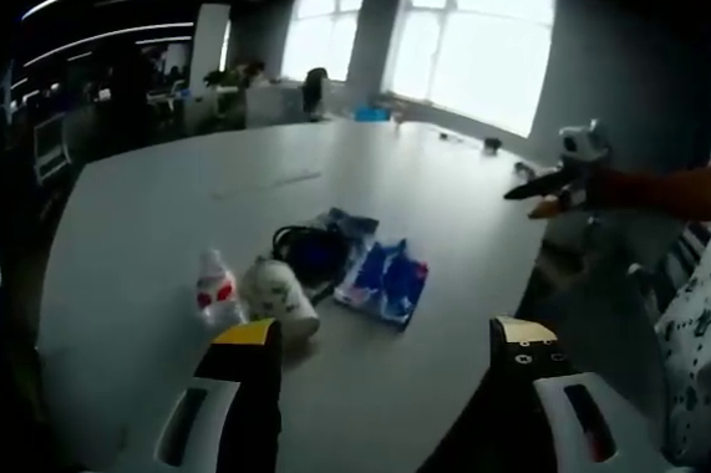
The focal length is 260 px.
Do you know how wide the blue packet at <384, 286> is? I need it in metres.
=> about 0.102 m
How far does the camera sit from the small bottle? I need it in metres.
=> about 0.217 m
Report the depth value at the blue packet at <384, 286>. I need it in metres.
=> about 0.324 m
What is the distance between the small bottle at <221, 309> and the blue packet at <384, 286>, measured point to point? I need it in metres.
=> about 0.196 m
